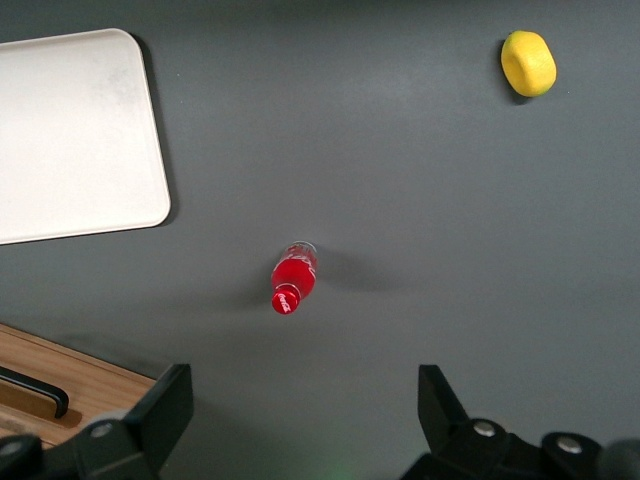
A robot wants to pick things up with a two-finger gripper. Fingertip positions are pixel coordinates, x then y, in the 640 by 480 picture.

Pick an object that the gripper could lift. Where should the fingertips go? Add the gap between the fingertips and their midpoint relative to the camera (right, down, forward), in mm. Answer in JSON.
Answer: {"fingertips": [[493, 58], [557, 73]], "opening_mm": 85, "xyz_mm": [257, -223, 487]}

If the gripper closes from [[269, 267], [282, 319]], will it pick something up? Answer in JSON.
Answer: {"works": true}

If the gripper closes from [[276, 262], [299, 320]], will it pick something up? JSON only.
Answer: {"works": true}

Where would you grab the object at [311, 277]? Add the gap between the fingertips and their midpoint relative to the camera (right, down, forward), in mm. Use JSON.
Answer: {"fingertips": [[268, 280], [315, 294]], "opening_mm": 53, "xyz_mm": [-35, 50, 416]}

